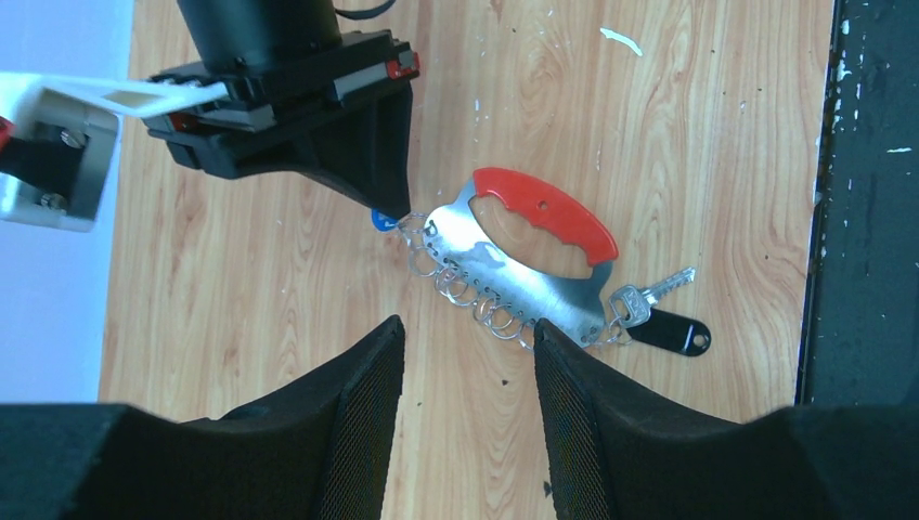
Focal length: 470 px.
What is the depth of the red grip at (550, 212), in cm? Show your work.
True span ≈ 11.4 cm
Edges: (480, 169), (617, 254)
Span in the image = √((617 − 480)² + (254 − 169)²) = 161 px
Distance from the camera = focal length × true span ÷ span in the image = 470 × 11.4 ÷ 161 = 33.3 cm
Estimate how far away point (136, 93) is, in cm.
15.0
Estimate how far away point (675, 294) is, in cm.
27.9
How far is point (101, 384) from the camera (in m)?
0.57
